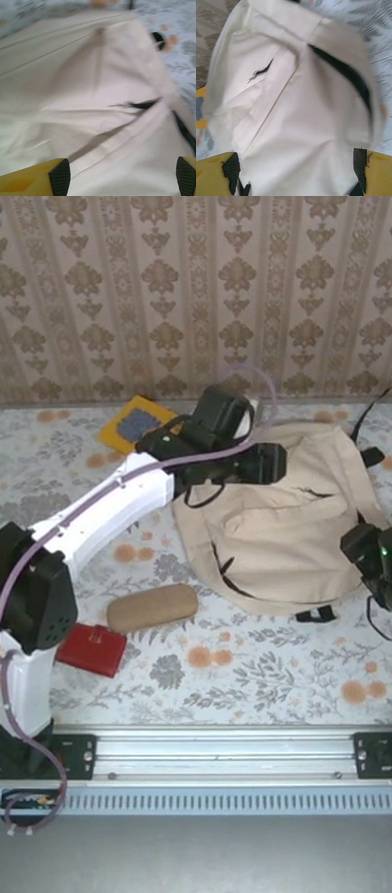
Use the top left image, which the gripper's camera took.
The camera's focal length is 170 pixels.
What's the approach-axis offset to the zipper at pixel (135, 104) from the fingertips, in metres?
0.172 meters
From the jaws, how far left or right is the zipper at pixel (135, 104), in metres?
right by 0.023 meters
